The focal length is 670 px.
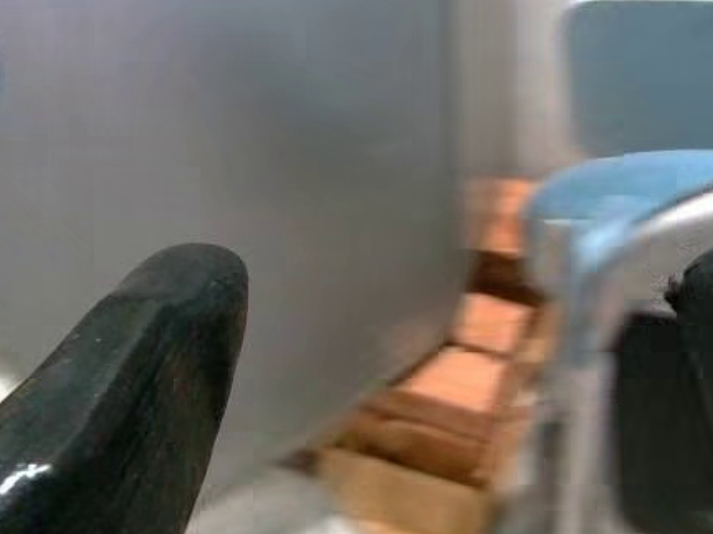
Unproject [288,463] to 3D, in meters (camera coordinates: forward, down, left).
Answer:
(0.996, 0.289, 0.099)

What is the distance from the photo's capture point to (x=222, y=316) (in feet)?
0.286

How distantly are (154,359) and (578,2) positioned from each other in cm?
57.6

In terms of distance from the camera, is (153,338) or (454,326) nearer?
(153,338)

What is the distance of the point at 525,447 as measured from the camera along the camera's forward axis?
955 mm

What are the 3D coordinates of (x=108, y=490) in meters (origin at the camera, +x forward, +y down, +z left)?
(0.064, 0.021, 0.023)

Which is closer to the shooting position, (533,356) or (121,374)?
(121,374)

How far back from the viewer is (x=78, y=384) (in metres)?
0.066

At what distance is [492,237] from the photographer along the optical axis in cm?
90.9

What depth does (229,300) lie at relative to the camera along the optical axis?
9.0cm

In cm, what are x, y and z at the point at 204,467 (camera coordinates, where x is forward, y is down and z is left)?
(8.8, 2.6, 2.0)

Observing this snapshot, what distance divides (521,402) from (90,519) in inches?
35.01

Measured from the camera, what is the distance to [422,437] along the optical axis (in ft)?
2.891

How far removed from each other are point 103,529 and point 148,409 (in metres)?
0.011

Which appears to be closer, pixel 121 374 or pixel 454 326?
pixel 121 374

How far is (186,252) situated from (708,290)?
2.87 inches

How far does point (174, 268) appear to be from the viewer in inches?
3.47

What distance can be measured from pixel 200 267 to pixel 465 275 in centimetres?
74.3

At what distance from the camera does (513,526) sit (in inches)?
34.51

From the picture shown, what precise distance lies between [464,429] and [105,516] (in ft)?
2.652

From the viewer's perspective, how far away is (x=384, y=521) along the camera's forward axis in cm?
88.0
